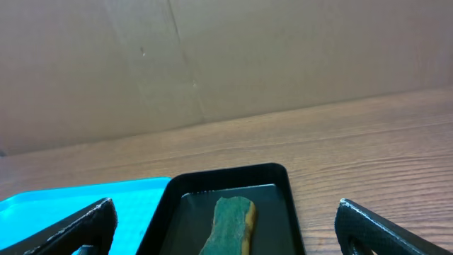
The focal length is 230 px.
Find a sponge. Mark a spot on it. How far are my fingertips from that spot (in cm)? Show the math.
Where the fingertips would meet: pixel (224, 211), depth ~ 9.5 cm
Sponge: pixel (235, 210), depth ~ 29.9 cm
Ahead = object depth - fingertip depth = 29.9 - 9.5 = 20.4 cm
Right of the fingertips ~ 1.4 cm
Down from the fingertips ~ 7.4 cm
Total distance = sqrt(ahead**2 + right**2 + down**2) = sqrt(20.4**2 + 1.4**2 + 7.4**2) = 21.7 cm
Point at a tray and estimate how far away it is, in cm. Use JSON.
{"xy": [178, 231], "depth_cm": 32.3}
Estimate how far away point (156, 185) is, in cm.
42.5
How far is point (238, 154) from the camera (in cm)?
47.7
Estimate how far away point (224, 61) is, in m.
0.575
